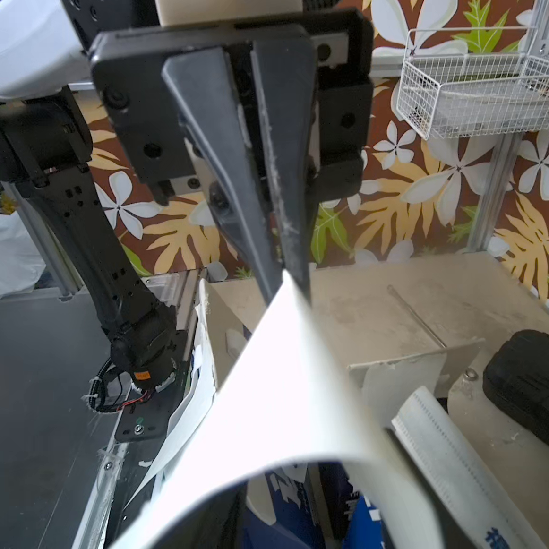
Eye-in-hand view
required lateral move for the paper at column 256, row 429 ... left
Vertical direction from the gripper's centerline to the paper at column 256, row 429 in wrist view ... up
